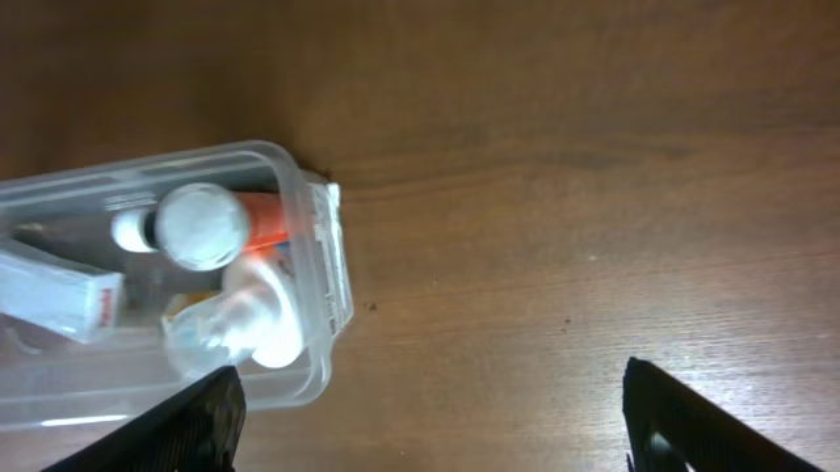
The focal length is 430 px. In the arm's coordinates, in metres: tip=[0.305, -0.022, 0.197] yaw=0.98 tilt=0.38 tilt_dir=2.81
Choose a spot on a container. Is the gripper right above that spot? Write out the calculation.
Container: at (71, 382)
Where the gripper would land: (447, 268)
Gap right in the image: about -0.301 m
Gap up in the image: about -0.100 m
Image right, in the arm's axes = (cos(yaw), sin(yaw)) = (cos(0.98), sin(0.98)) = (0.557, 0.830)
Image up, in the arm's axes = (-sin(yaw), cos(yaw)) = (-0.830, 0.557)
Move = gap right * image right + gap up * image up = -0.301 * (0.557, 0.830) + (-0.100) * (-0.830, 0.557) = (-0.085, -0.306) m
New position = tip + move = (0.305, -0.022) + (-0.085, -0.306) = (0.220, -0.328) m
Distance to move = sqrt((-0.085)^2 + (-0.306)^2) = 0.318 m
Lined up (within 0.02 m)? 0.318 >= 0.02, so no
